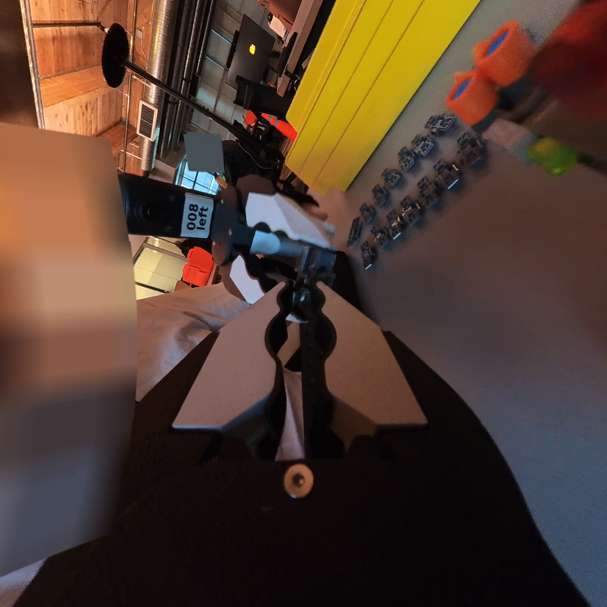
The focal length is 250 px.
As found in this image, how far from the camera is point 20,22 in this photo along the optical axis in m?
2.11

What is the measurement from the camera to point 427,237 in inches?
8.44

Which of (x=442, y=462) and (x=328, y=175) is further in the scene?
(x=328, y=175)

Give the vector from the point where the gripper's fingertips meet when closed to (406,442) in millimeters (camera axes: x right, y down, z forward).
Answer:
(26, 46, -93)

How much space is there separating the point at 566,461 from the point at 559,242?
0.342 ft

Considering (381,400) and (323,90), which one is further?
(323,90)

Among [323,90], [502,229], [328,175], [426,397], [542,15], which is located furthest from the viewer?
[328,175]

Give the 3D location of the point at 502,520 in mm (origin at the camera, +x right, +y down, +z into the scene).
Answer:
(37, 41, 48)

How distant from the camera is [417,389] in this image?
7.3 centimetres

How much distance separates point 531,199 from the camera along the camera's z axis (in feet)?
0.50

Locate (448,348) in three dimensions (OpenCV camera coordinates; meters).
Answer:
(0.096, 0.030, 0.168)

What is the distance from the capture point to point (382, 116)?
0.31 meters

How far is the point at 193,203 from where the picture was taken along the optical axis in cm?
23.0

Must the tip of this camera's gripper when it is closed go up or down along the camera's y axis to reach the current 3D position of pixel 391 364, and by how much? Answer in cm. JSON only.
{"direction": "down", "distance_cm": 3.3}

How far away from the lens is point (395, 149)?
0.989 ft

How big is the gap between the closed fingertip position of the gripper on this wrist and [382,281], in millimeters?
123

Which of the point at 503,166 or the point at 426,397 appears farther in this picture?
the point at 503,166

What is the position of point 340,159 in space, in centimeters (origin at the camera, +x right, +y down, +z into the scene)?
(5.0, -19.4, 34.3)

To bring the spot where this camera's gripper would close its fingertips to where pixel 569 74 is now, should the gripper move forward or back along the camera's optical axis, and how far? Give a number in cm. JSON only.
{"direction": "back", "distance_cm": 10.7}

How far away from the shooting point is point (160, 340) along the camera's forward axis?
1.097 feet

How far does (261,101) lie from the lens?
1.65 meters

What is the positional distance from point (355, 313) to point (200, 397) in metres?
0.07

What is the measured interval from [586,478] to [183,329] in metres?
0.39

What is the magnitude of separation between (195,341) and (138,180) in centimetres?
22.1

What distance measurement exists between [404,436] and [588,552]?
0.354 ft

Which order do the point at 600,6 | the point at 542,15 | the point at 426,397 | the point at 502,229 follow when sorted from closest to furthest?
the point at 600,6 → the point at 426,397 → the point at 502,229 → the point at 542,15

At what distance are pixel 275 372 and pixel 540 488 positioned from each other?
0.432 feet
